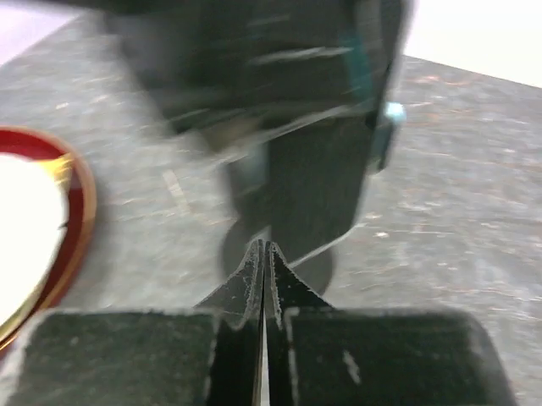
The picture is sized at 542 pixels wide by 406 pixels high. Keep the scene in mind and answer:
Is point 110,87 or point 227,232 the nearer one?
point 227,232

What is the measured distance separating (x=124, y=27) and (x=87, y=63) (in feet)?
1.776

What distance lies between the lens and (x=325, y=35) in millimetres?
96

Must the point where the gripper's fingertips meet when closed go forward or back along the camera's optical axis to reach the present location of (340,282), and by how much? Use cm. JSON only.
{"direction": "forward", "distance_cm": 17.1}

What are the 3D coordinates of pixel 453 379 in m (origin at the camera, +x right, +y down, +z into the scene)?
(0.017, 0.016, 0.030)

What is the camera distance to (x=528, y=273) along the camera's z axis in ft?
1.073

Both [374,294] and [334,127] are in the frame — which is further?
[374,294]

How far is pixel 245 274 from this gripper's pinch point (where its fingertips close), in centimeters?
4.6

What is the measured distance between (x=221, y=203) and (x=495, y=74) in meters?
0.485

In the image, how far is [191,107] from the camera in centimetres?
6.5

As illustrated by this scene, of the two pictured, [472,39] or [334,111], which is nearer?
[334,111]

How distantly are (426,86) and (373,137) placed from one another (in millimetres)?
403

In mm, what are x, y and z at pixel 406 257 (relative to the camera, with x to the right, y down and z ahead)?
(140, 55, 335)

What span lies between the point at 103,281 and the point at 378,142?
0.280m

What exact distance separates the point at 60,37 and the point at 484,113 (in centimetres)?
68.1

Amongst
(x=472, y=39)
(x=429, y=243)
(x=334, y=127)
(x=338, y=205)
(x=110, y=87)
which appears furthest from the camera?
(x=472, y=39)

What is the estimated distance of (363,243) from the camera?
1.127 ft

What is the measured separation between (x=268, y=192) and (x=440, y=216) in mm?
287

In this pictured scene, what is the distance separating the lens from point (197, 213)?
1.182 ft

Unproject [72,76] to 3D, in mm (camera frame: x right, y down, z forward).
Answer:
(-297, -192, 494)

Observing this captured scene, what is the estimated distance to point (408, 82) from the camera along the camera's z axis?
0.500 metres

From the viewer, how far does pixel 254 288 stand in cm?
9.2

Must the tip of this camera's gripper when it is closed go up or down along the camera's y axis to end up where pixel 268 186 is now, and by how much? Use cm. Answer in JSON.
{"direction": "up", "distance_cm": 2.8}

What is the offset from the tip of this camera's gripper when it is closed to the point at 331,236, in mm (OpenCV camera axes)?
(42, 0, 65)

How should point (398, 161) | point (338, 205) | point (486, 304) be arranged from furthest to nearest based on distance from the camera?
point (398, 161), point (486, 304), point (338, 205)

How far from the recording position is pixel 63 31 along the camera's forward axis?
56.4 cm

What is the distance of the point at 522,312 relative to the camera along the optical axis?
30.5cm
